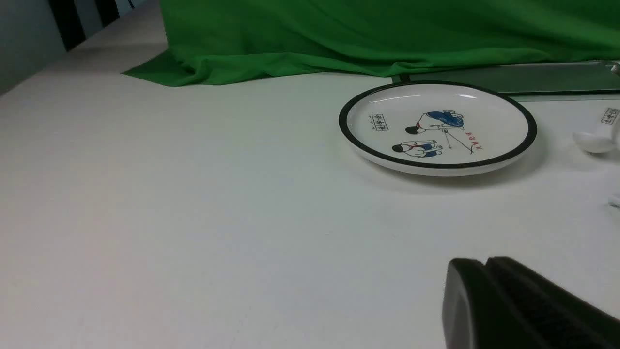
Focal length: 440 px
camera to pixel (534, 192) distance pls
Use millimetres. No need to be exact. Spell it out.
three hundred sixty-eight millimetres
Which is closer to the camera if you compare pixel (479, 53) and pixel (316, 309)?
pixel (316, 309)
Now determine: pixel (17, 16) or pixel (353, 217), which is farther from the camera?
pixel (17, 16)
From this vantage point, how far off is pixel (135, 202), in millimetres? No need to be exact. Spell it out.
three hundred ninety-three millimetres
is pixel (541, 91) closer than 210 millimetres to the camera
no
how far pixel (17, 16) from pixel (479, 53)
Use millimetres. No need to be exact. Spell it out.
eight hundred fifty-three millimetres
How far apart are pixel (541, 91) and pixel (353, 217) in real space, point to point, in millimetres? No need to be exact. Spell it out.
three hundred twenty-three millimetres
